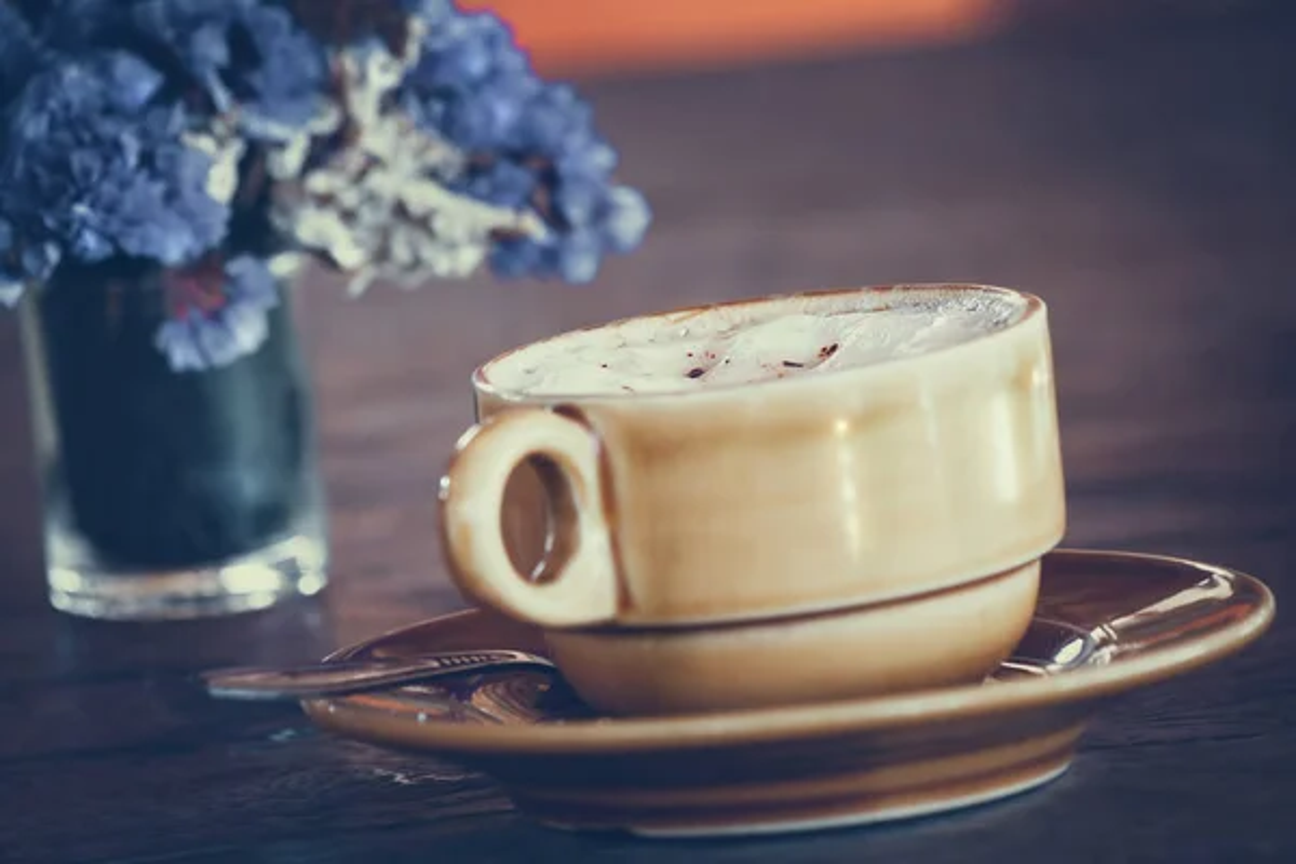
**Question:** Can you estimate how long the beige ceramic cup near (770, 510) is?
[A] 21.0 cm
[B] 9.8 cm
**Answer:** [B]

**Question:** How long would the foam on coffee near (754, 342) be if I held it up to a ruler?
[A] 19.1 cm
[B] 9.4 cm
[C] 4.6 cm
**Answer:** [B]

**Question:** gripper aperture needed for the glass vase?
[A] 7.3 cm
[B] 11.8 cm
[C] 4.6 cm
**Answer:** [A]

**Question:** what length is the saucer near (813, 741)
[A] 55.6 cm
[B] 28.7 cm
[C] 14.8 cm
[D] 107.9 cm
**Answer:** [C]

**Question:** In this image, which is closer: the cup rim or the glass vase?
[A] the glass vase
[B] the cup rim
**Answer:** [B]

